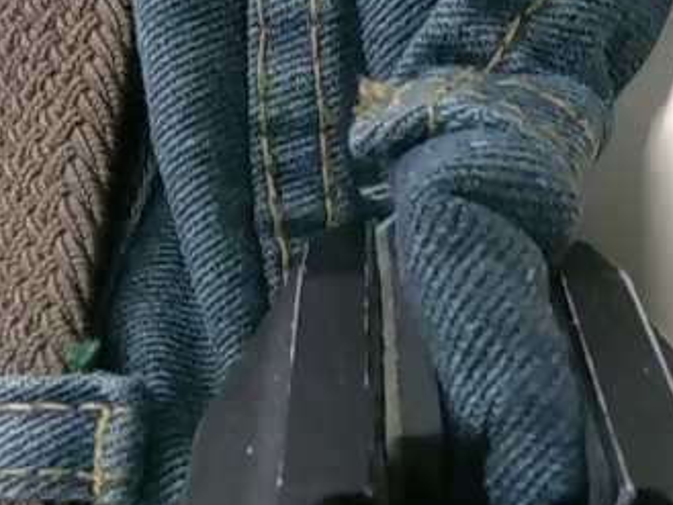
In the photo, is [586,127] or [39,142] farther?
[39,142]

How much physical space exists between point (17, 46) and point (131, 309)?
0.04 meters

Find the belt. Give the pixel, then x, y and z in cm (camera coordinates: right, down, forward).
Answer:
(43, 72), at (-3.6, -2.2, 10.1)

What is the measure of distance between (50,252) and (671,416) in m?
0.07

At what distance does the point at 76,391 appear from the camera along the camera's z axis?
0.281 ft

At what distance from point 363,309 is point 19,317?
1.80 inches

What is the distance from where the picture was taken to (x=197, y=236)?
9.1cm

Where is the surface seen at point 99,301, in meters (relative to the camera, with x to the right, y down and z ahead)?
(-0.027, 0.006, 0.093)

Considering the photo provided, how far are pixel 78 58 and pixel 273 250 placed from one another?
0.04 m

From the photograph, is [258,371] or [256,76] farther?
[256,76]

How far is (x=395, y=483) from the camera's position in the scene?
0.06 meters

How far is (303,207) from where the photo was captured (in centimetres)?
9.0

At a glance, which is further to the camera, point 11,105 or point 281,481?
point 11,105

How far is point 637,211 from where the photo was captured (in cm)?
9.7

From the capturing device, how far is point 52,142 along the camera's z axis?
98 millimetres

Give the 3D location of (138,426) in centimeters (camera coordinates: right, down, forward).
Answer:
(-2.1, 1.8, 8.5)

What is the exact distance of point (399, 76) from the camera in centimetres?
8.3

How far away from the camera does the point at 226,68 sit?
0.09 m
